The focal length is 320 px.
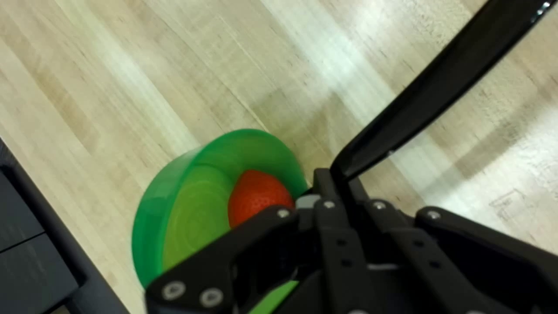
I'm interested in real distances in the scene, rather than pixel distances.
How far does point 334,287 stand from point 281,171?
0.132 metres

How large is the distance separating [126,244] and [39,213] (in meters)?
2.221

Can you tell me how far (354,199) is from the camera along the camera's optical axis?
13.8cm

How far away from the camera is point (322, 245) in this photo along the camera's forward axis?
0.094 meters

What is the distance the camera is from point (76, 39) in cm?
27.1

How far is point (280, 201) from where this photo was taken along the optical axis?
18.2 centimetres

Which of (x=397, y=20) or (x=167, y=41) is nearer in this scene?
(x=397, y=20)

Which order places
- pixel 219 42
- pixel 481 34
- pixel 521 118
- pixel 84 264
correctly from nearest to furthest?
pixel 481 34
pixel 521 118
pixel 219 42
pixel 84 264

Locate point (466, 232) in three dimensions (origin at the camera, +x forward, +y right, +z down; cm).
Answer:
(10.8, 6.3, 2.6)

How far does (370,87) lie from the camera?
0.193 meters

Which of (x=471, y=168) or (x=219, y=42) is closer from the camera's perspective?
(x=471, y=168)

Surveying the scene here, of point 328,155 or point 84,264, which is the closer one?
point 328,155

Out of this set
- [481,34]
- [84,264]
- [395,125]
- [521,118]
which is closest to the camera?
[481,34]

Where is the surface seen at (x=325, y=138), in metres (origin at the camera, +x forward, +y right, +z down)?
(0.211, 0.031, -0.012)

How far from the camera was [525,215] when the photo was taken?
17.9cm

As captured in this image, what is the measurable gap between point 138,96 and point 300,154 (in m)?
0.143

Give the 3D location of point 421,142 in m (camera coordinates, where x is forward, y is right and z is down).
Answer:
(0.190, 0.084, -0.008)

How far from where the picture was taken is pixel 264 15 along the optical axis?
8.14 inches

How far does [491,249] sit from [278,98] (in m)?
0.151

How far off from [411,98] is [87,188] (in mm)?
313

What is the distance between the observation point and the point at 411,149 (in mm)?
193

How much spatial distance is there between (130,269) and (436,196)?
0.930 feet

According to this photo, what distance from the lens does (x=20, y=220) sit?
1993 millimetres
